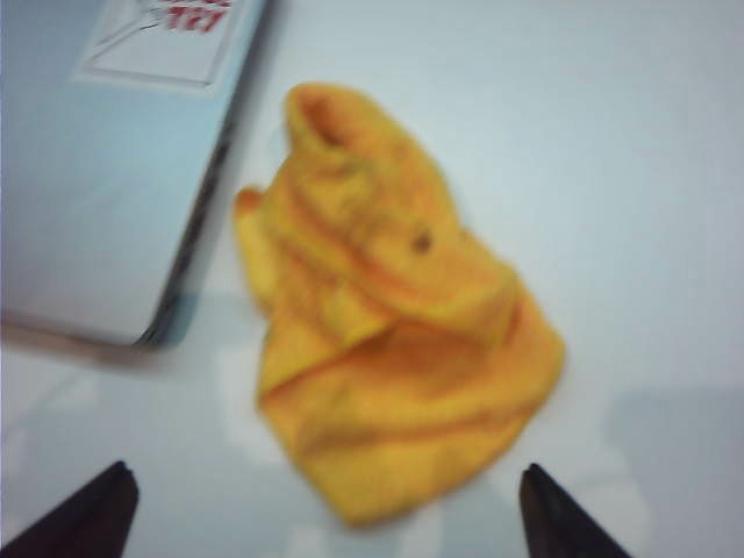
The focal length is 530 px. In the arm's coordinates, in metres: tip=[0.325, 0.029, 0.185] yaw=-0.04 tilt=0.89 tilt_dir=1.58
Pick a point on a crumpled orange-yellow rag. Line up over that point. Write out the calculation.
Crumpled orange-yellow rag: at (383, 336)
Going straight down, the gripper lands at: (382, 473)
Offset right in the image ≈ 0.000 m
Offset up in the image ≈ 0.060 m
Image right, in the arm's axes = (cos(yaw), sin(yaw)) = (cos(-0.04), sin(-0.04)) = (0.999, -0.040)
Image up, in the arm's axes = (-sin(yaw), cos(yaw)) = (0.040, 0.999)
Move = offset right × image right + offset up × image up = 0.000 × (0.999, -0.040) + 0.060 × (0.040, 0.999) = (0.002, 0.060) m
Target = tip + move = (0.325, 0.029) + (0.002, 0.060) = (0.327, 0.089) m
Length of the move = √(0.002² + 0.060²) = 0.060 m
Lined up to begin with (within 0.02 m)? 0.060 ≥ 0.02, so no
